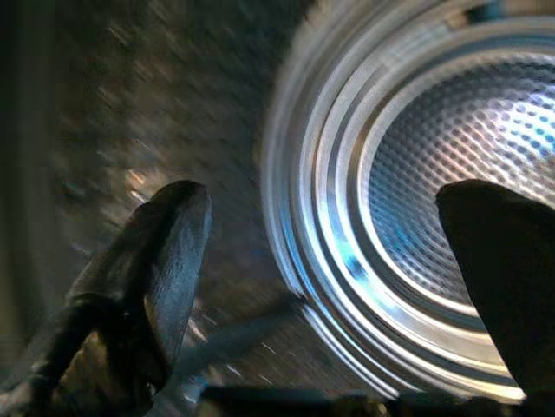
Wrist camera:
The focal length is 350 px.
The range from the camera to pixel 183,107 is 42.5 cm.
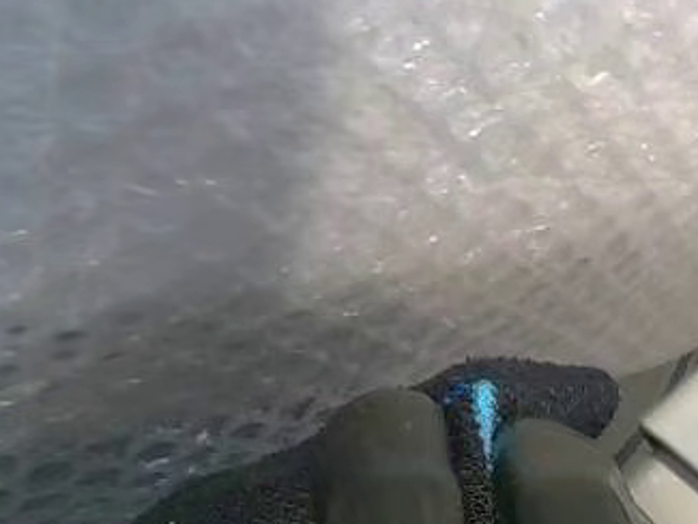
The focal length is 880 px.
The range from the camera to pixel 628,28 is 12.5 cm.
